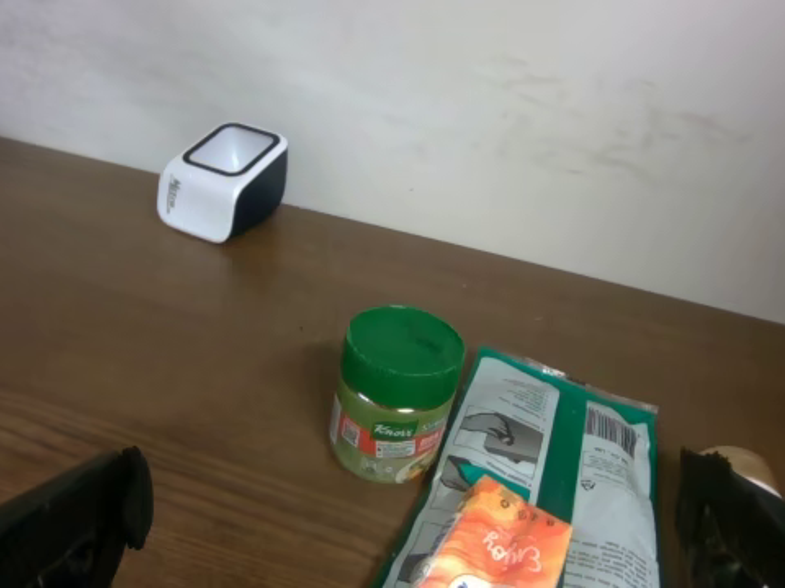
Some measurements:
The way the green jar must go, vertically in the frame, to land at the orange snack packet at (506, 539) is down.
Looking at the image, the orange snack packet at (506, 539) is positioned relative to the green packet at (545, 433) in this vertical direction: down.
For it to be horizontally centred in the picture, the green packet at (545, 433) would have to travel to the left.
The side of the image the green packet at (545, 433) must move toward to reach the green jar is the left.
